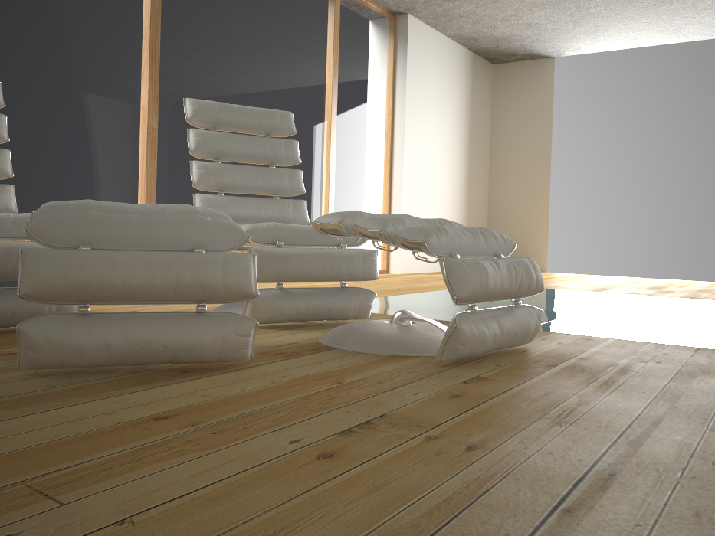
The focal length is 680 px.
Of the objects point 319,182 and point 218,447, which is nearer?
point 218,447

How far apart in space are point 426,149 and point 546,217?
1889 mm

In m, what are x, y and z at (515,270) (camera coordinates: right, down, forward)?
(0.49, 0.01, 2.09)

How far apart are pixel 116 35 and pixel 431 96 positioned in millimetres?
3641

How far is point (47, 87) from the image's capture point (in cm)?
348

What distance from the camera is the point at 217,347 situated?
172 centimetres

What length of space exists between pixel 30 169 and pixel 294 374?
240cm

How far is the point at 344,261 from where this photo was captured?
2.63 m

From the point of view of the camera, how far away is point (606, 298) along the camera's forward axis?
4411mm

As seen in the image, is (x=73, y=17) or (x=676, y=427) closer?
(x=676, y=427)

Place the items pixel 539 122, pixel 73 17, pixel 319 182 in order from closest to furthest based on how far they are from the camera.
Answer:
pixel 73 17 < pixel 319 182 < pixel 539 122

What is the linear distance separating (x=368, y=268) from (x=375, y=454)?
62.9 inches

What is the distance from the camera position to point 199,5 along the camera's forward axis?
4320mm

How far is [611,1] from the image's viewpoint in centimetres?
581

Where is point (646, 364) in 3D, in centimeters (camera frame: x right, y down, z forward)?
(86, 29, 204)

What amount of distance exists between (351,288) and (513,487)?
1.78m

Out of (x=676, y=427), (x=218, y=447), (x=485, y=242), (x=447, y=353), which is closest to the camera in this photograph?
(x=218, y=447)

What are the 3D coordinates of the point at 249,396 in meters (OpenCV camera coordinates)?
(-0.23, 0.28, 1.48)

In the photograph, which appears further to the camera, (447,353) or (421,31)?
(421,31)

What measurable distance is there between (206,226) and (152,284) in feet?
0.81

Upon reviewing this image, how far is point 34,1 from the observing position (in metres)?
3.39

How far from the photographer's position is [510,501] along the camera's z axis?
3.08ft

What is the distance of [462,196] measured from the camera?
751 cm
